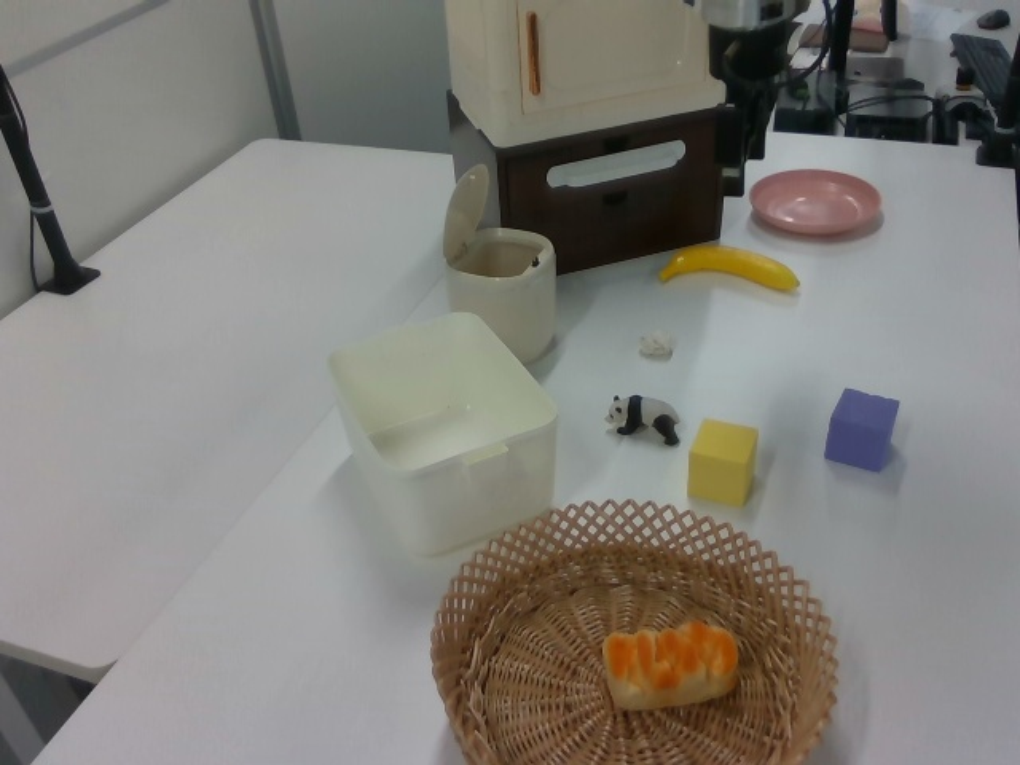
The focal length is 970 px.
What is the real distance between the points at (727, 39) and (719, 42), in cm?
1.0
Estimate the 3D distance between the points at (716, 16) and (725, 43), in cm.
2.8
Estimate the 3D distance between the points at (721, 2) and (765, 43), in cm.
6.0
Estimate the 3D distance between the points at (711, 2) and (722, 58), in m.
0.06
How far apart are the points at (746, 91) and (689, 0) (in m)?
0.11
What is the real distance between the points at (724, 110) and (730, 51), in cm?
5.6
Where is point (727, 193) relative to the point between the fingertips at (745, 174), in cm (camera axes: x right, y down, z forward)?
-2.6, 2.7, -3.3
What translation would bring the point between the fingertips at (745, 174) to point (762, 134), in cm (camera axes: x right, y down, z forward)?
2.2, -4.6, 1.1
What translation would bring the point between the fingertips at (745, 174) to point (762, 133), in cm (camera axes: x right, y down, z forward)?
2.1, -4.7, 1.0
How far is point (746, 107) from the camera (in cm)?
96.3
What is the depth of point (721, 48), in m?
0.94
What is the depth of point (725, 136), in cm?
95.5
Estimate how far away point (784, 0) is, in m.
0.91
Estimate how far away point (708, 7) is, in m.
0.93
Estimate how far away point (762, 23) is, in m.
0.91
